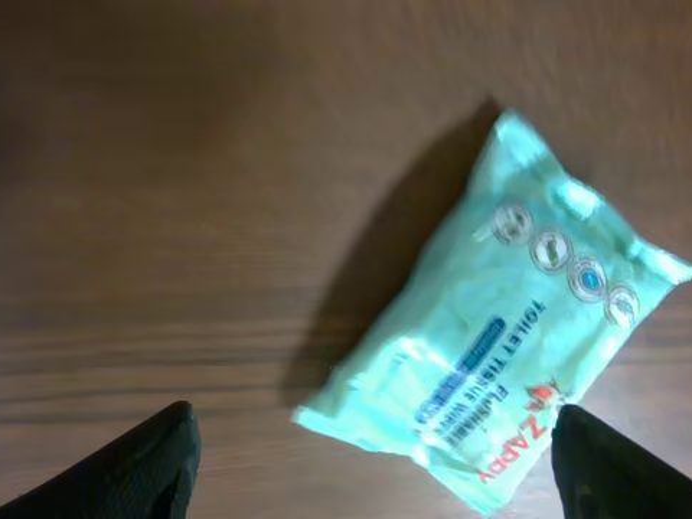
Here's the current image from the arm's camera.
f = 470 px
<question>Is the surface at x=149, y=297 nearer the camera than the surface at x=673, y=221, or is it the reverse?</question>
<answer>the surface at x=149, y=297</answer>
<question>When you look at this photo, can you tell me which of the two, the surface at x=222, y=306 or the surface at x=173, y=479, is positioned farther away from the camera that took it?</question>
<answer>the surface at x=222, y=306</answer>
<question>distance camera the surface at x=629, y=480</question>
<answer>0.065 m</answer>
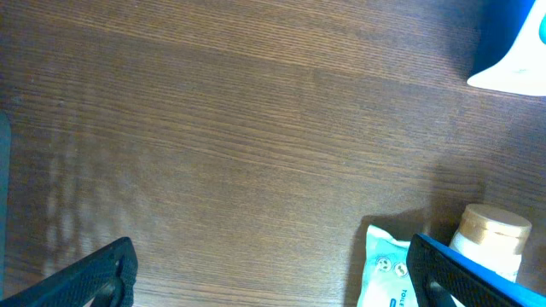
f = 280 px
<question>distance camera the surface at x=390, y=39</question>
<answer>0.272 m</answer>
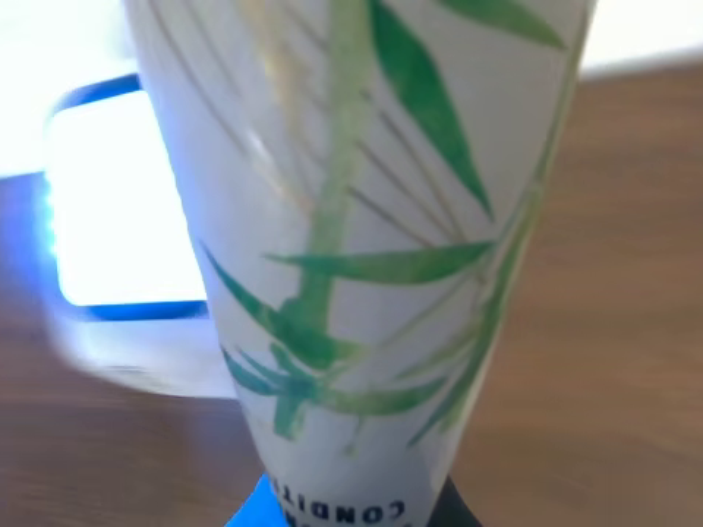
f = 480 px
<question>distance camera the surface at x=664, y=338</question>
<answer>0.166 m</answer>
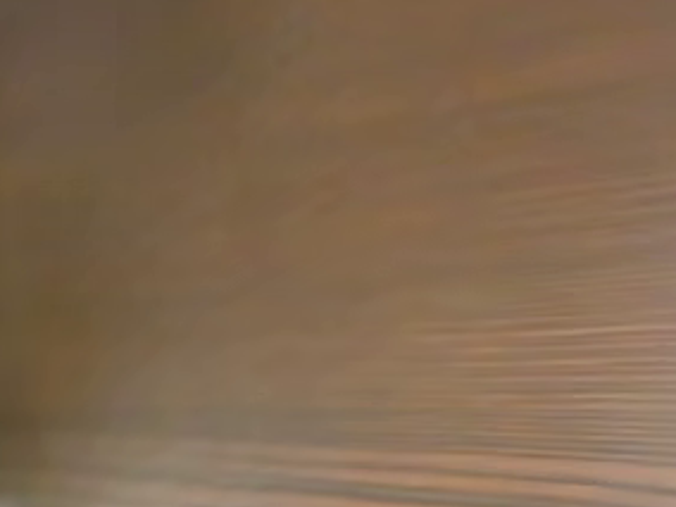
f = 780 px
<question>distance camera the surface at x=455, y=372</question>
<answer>0.238 m</answer>
